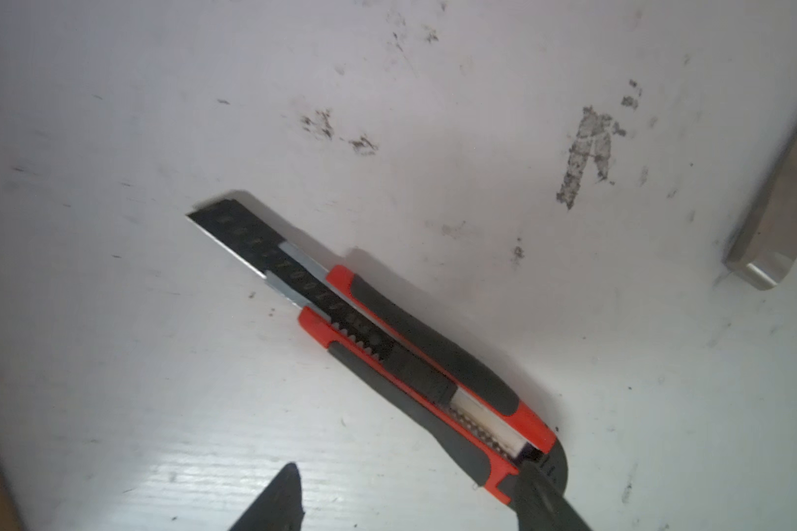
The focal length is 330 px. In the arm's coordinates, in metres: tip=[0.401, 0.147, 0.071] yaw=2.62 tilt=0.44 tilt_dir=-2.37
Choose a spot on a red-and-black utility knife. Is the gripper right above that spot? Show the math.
Red-and-black utility knife: pixel (404, 359)
Going straight down, the gripper lands at: (393, 410)
Offset right in the picture: about 0.006 m
Offset up in the picture: about 0.020 m
Picture right, in the arm's axes = (cos(yaw), sin(yaw)) = (cos(2.62), sin(2.62)) = (-0.867, 0.498)
Picture up, in the arm's axes = (-sin(yaw), cos(yaw)) = (-0.498, -0.867)
Move = offset right * picture right + offset up * picture up = 0.006 * (-0.867, 0.498) + 0.020 * (-0.498, -0.867) = (-0.015, -0.014) m
New position = tip + move = (0.401, 0.147) + (-0.015, -0.014) = (0.386, 0.133) m
Length of the move = sqrt((-0.015)^2 + (-0.014)^2) = 0.021 m
Lined up (within 0.02 m)? 0.021 >= 0.02, so no
